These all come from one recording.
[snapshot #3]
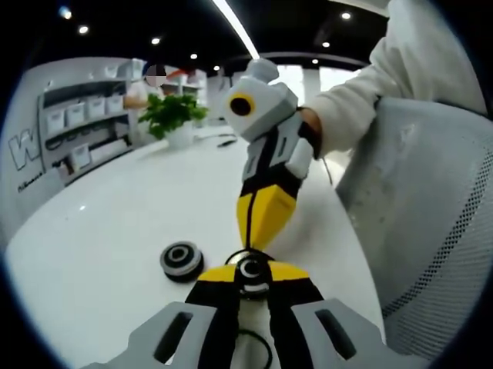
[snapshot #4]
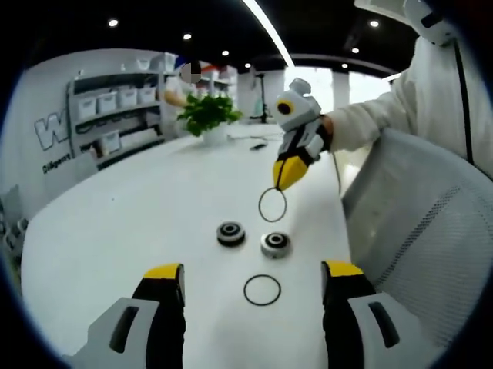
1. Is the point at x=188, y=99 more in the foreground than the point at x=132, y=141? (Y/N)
Y
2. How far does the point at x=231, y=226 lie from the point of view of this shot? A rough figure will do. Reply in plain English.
It's about 24 centimetres away.
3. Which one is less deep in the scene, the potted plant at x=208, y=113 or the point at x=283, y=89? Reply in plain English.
The potted plant at x=208, y=113, I think.
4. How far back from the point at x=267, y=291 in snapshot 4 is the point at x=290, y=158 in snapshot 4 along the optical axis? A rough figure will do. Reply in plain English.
The point at x=290, y=158 in snapshot 4 is farther by 5 centimetres.
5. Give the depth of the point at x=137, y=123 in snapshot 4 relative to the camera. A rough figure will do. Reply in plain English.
The point at x=137, y=123 in snapshot 4 sits about 215 centimetres away.
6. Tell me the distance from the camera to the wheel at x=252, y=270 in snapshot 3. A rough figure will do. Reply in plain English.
12 centimetres, roughly.
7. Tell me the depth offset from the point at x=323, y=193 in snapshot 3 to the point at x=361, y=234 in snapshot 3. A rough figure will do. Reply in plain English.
Looks like -7 centimetres.
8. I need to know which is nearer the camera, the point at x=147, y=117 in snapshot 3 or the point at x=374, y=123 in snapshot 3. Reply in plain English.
Should be the point at x=374, y=123 in snapshot 3.
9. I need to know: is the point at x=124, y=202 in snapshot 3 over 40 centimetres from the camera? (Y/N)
N
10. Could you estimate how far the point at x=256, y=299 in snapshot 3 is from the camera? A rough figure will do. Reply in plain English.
Depth: 11 centimetres.
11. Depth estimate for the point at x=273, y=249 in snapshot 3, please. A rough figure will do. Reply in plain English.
Its depth is about 16 centimetres.
